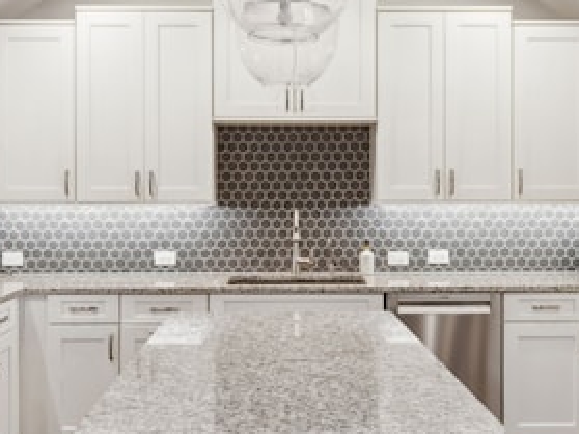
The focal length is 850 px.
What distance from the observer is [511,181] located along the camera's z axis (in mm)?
4764

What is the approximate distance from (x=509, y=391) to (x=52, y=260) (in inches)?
107

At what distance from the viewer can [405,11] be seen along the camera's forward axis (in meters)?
4.70

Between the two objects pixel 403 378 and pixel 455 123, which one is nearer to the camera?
pixel 403 378

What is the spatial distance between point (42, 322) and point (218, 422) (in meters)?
2.99

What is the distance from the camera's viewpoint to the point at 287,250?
510 cm

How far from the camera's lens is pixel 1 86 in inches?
186

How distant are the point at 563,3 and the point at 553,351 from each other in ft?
6.68

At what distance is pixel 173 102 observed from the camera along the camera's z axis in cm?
472

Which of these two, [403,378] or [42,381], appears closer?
[403,378]

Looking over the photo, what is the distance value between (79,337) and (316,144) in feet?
5.75

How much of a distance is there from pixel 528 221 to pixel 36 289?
286 cm

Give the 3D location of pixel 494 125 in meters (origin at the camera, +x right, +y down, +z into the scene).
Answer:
(1.16, -0.52, 4.76)

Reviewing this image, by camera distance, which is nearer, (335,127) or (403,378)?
(403,378)

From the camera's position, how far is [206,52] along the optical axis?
4700mm

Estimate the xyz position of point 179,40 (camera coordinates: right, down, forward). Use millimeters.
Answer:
(-614, -987, 4706)

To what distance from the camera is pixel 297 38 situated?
7.21 feet

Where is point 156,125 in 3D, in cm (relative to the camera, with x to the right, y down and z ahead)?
(-74, -51, 472)

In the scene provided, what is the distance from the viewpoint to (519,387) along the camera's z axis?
4.53m

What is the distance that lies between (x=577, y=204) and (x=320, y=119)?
65.7 inches

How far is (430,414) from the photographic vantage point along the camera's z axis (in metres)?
1.78
